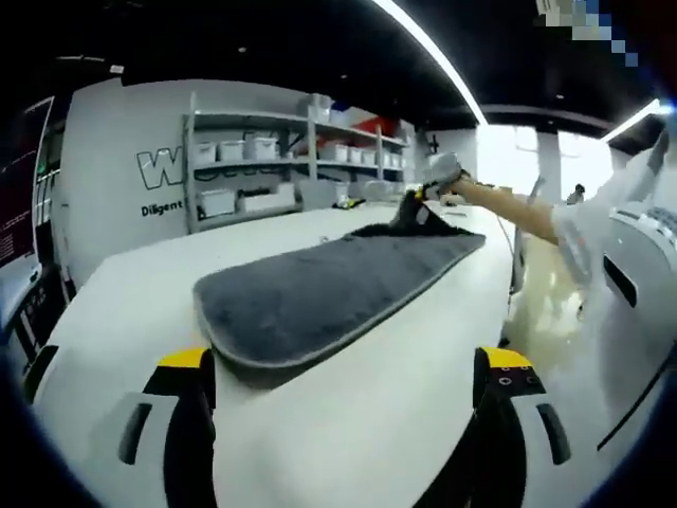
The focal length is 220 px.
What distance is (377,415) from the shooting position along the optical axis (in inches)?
5.16

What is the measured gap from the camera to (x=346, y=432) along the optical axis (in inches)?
4.65

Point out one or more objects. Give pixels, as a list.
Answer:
- grey towel [316,291]
- long white table [127,295]

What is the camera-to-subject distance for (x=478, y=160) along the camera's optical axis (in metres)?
4.937

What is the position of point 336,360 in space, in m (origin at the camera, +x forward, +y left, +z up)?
(0.193, 0.006, -0.099)

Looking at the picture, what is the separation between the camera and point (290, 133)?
2.979 m

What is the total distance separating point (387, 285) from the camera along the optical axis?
0.326 metres

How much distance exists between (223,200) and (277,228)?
166.8 centimetres

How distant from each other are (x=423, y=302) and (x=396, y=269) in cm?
10.8

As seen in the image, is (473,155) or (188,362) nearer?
(188,362)

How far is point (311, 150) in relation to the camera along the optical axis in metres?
2.569

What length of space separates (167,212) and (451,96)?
549.1 centimetres

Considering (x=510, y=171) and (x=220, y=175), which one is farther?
(x=510, y=171)

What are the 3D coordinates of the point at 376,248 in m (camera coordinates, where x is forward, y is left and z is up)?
(0.518, -0.075, 0.014)

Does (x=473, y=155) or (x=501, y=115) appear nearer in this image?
(x=501, y=115)

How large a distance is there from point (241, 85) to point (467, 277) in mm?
3465

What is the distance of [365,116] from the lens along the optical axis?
4.323 m

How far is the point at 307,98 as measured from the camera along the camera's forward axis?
2.607 m
